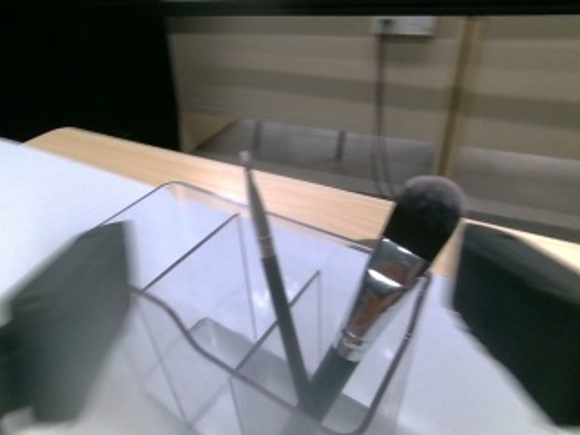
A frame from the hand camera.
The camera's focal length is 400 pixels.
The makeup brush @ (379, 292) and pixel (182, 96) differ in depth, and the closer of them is the makeup brush @ (379, 292).
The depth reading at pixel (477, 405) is 0.20 m.
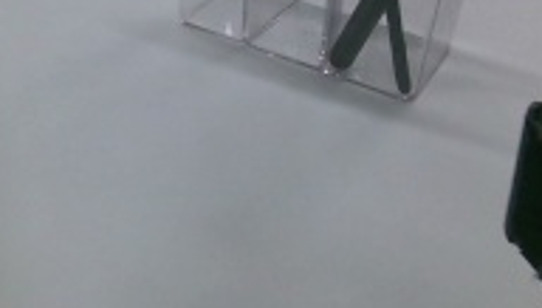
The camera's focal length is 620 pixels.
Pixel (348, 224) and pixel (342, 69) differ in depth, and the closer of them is pixel (348, 224).
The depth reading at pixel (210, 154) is 0.25 m.
